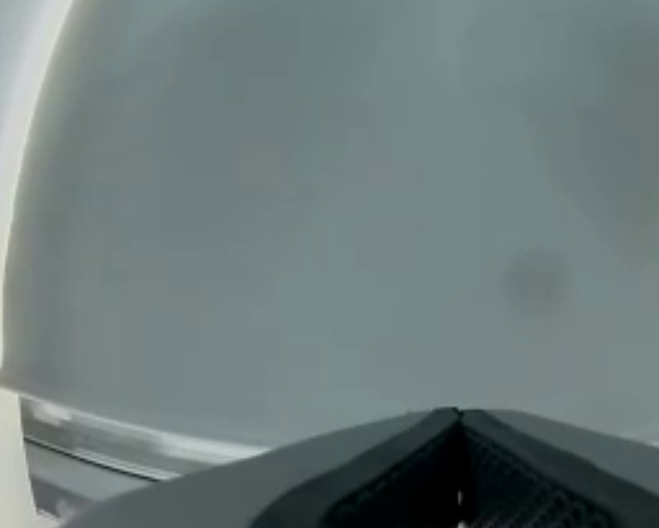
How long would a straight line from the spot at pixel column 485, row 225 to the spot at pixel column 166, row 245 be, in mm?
248 mm.

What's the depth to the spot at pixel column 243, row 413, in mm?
302 mm.

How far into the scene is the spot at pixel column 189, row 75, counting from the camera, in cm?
31.9 cm.

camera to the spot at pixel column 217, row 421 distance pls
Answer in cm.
30.4 cm.

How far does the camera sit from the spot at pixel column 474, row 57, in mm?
273 mm.

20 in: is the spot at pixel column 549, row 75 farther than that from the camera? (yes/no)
No.

